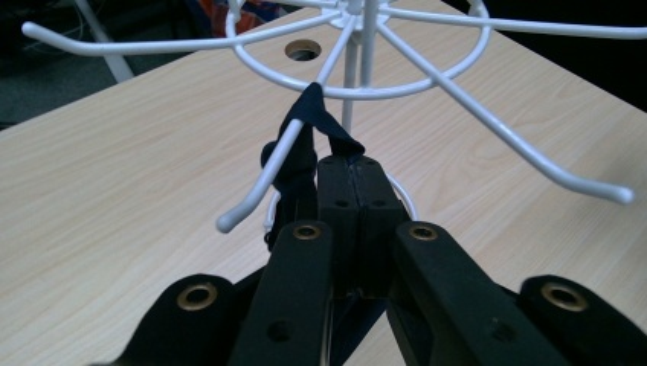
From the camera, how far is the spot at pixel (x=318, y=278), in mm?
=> 62 millimetres
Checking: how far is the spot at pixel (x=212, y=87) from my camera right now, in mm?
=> 405 millimetres
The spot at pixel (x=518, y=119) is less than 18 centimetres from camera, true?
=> nope
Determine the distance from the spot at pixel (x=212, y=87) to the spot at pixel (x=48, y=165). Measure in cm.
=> 19.0 centimetres
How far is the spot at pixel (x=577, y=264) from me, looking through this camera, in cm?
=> 28.7 centimetres
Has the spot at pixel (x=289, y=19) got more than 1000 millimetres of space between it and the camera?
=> nope
